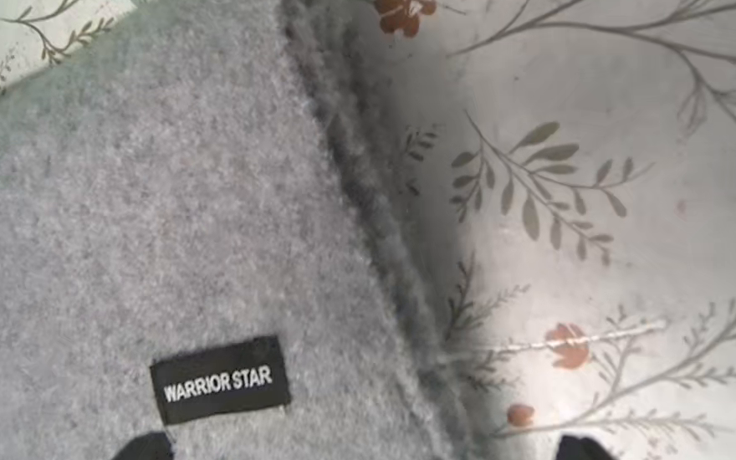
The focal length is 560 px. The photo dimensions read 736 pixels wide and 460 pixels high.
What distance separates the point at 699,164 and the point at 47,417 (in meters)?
0.224

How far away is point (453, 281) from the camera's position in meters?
0.180

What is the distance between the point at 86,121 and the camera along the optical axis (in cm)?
17.7

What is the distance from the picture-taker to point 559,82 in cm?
15.6

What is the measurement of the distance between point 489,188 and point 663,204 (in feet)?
0.154

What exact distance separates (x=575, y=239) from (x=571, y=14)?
2.34 inches

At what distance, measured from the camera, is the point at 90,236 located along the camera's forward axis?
0.612 feet

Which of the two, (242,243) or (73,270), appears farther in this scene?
(73,270)

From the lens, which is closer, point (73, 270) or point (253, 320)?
point (253, 320)

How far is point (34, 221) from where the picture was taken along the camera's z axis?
19.7 centimetres

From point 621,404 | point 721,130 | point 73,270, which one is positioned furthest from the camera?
point 73,270

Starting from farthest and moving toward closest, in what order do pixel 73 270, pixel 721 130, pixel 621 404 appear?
pixel 73 270
pixel 621 404
pixel 721 130

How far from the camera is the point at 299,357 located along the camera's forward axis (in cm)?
16.2

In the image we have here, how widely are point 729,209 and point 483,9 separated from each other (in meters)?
0.083

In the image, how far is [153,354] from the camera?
184 millimetres

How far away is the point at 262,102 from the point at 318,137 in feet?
0.062

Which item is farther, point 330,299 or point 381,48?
point 381,48

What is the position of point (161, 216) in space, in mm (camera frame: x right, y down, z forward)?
(-63, -5, 172)

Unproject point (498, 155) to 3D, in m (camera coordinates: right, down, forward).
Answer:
(0.039, -0.022, 0.168)

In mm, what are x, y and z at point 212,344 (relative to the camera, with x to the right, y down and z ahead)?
(-46, 30, 173)

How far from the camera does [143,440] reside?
9.4 cm

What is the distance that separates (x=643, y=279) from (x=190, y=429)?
0.138 m

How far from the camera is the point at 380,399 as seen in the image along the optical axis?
0.154 m
